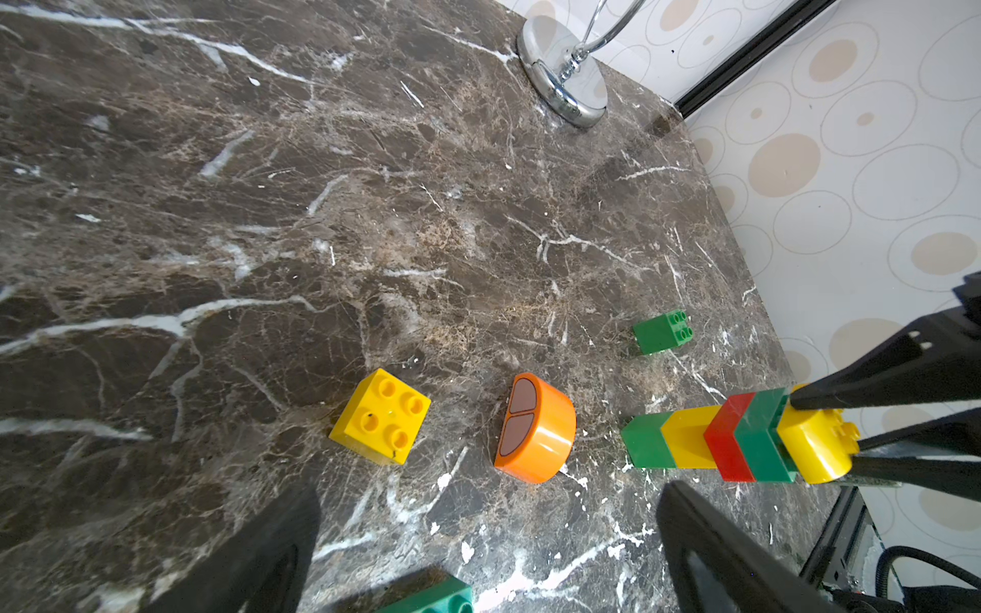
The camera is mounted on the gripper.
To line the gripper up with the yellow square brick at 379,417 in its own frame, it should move 49mm to the left and 25mm down.
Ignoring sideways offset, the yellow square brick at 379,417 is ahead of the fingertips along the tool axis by 57mm.
